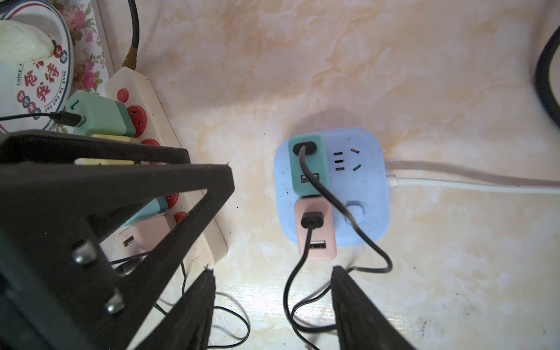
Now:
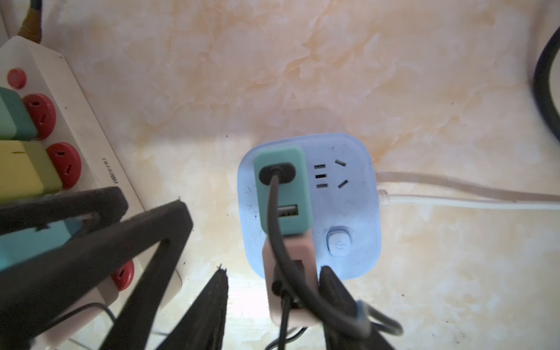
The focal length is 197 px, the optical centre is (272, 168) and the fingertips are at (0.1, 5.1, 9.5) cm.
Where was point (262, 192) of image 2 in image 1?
[295, 160]
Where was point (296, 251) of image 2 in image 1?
[317, 205]
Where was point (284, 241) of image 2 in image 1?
[309, 200]
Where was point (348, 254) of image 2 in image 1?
[361, 222]
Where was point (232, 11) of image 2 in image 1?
[270, 38]
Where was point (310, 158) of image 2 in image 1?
[330, 147]
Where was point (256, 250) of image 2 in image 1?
[288, 217]
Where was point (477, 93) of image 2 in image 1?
[481, 92]
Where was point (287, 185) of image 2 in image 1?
[311, 157]
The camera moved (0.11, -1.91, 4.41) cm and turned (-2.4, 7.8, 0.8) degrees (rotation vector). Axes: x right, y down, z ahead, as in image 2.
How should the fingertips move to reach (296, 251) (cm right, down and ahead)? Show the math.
Same point in image 1: (317, 205)
Lens distortion: small
Without the rotation = (317, 205) rotated by (2.4, -7.8, -0.8) degrees = (290, 195)
Disparity in y = 195 − 251 = -56 px
Pixels from centre = 195 − 168 = 27 px
Depth = (focal length × move down − pixels from centre × move ahead) ÷ disparity = (197 × (-1.91) − 27 × 4.41) ÷ (-56) = (-376.27 − 119.07) ÷ (-56) = -495.34 ÷ (-56) = 8.8 cm
Right of the camera ≈ 1.1 cm
Down from the camera ≈ 3.5 cm
From the fingertips = (right, down, depth) − fingertips = (1.1, 3.5, 8.8) − (0.1, 5.1, 9.5) = (1.0, -1.6, -0.7) cm
Would closing now pinch that exact spot? maybe
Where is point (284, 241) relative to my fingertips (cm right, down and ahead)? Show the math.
Same point in image 1: (309, 200)
Lens distortion: small
Without the rotation = (309, 200) rotated by (2.4, -7.8, -0.8) degrees = (282, 191)
Disparity in y = 191 − 241 = -50 px
Pixels from centre = 191 − 168 = 23 px
Depth = (focal length × move down − pixels from centre × move ahead) ÷ disparity = (197 × (-1.91) − 23 × 4.41) ÷ (-50) = (-376.27 − 101.43) ÷ (-50) = -477.7 ÷ (-50) = 9.6 cm
Right of the camera ≈ 0.6 cm
Down from the camera ≈ 3.3 cm
From the fingertips = (right, down, depth) − fingertips = (0.6, 3.3, 9.6) − (0.1, 5.1, 9.5) = (0.5, -1.8, 0.1) cm
Would closing now pinch that exact spot? maybe
